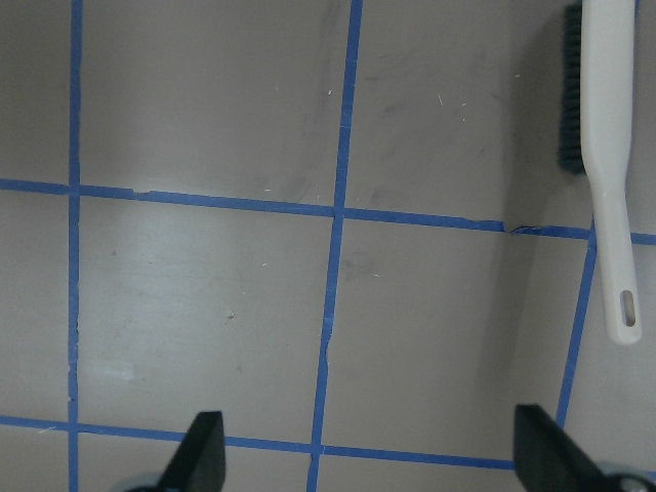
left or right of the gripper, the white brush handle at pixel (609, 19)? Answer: right
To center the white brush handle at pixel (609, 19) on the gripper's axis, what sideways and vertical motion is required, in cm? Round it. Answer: right by 20 centimetres / up by 21 centimetres
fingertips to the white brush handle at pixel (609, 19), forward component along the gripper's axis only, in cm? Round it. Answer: around 22 centimetres
